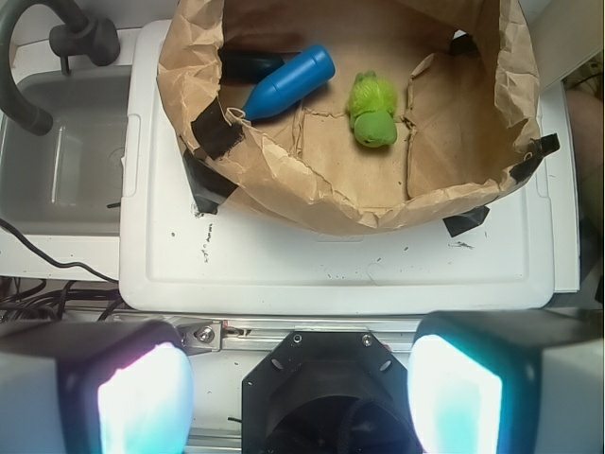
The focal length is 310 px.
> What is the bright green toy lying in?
A brown paper-lined container
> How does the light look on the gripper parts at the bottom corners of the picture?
Very bright and overexposed
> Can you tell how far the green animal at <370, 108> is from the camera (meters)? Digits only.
0.275
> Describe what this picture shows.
A gripper camera looks down on a white surface beside a grey sink, with a blue bottle-shaped object, a dark object and a green toy inside a brown paper enclosure held with black tape.
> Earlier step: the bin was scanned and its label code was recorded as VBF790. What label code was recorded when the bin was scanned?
The recorded label code was VBF790.
